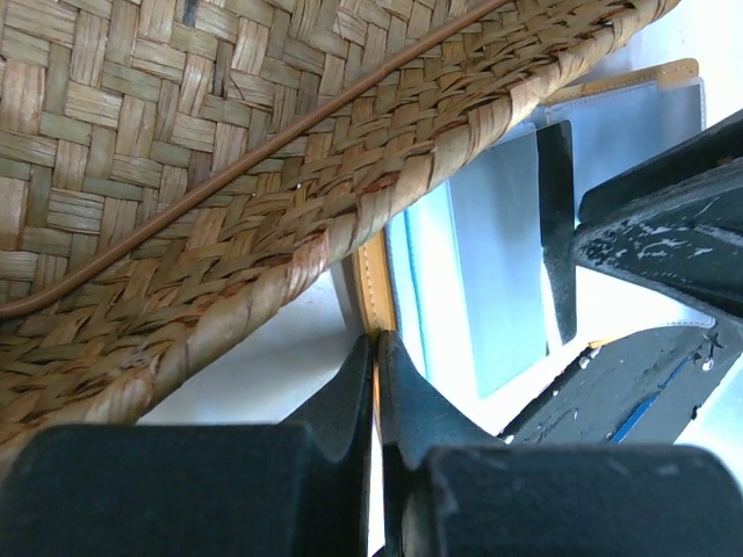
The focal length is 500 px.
- Does the woven tray at (71,109) lie closer than 0.2 m to the tips of the claw? Yes or no?
= yes
